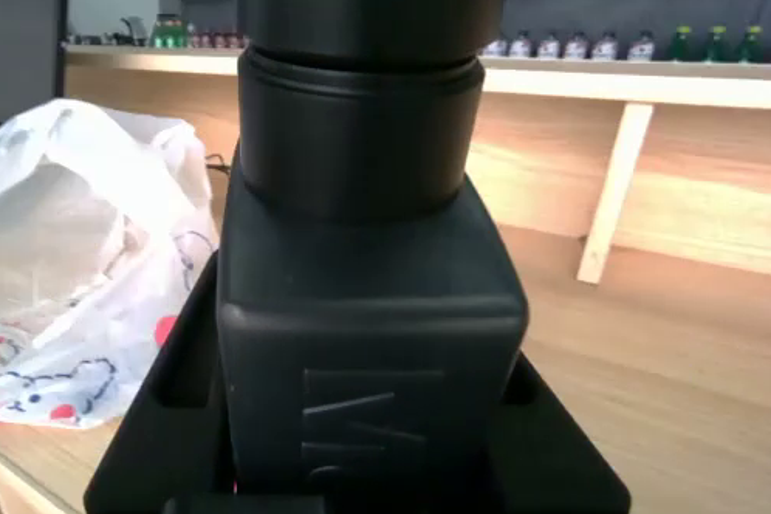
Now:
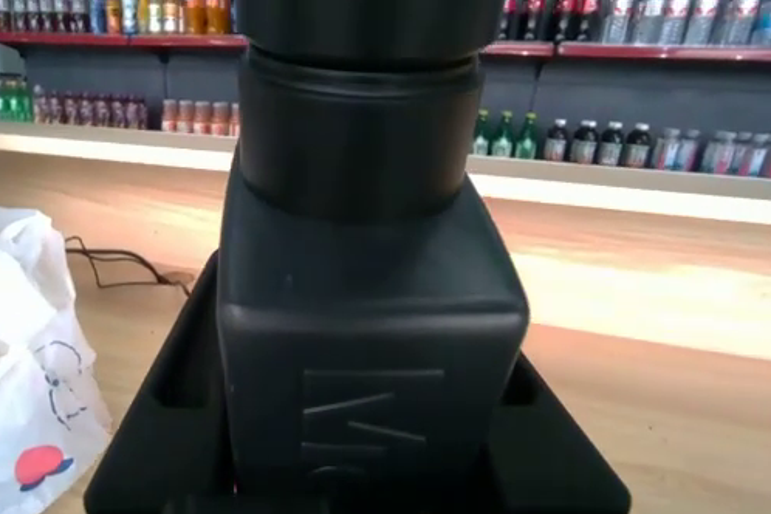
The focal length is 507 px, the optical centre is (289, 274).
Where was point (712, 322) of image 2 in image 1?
out of view
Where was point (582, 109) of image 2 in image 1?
out of view
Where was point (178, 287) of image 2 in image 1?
hidden
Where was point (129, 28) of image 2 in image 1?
out of view
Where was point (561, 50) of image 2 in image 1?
out of view
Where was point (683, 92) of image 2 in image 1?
out of view
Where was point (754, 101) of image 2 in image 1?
out of view
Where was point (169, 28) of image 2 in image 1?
out of view
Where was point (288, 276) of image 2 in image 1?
on the gripper
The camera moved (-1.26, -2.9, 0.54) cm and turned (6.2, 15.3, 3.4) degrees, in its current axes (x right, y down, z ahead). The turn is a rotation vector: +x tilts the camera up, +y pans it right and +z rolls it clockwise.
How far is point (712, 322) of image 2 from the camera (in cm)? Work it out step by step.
In image 1: out of view, so can't triangulate
Estimated depth ≈ 46.9 cm
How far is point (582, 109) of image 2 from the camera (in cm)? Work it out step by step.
In image 1: out of view, so can't triangulate
Estimated depth ≈ 178.7 cm
